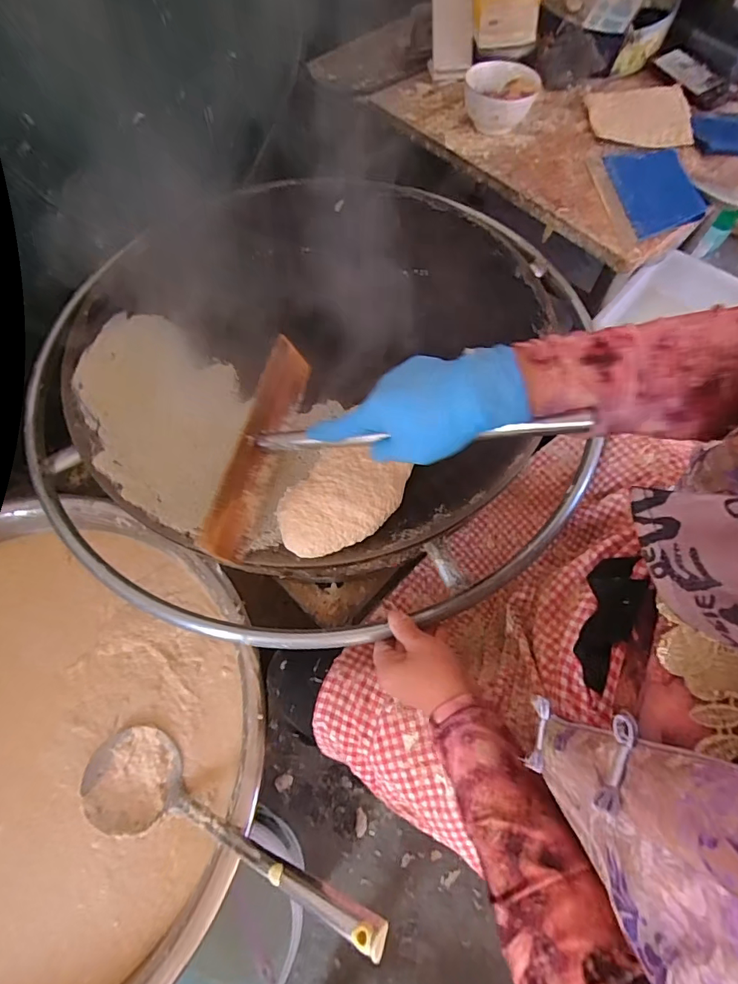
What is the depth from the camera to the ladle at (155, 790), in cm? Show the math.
Opposite edges: (81, 778), (389, 927)
True size across the view: about 35.2 cm
Apparent size = sqrt((389 - 81)^2 + (927 - 778)^2) = 342 px
Focal length: about 450 px
Depth = focal length * true size / apparent size = 450 * 35.2 / 342 = 46.3 cm
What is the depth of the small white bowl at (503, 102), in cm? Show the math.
Opposite edges: (464, 90), (541, 90)
True size across the view: about 12.7 cm
Apparent size = 541 - 464 = 77 px
Depth = focal length * true size / apparent size = 450 * 12.7 / 77 = 74.2 cm
